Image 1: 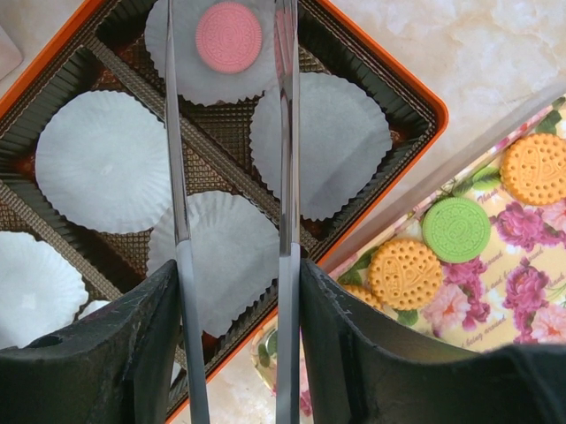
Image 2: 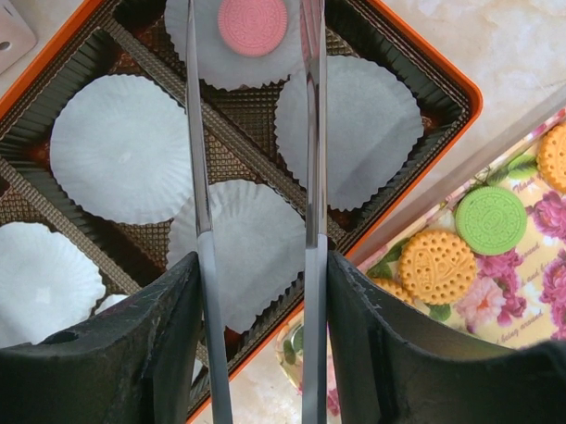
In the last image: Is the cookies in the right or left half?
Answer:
right
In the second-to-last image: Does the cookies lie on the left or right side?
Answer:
right
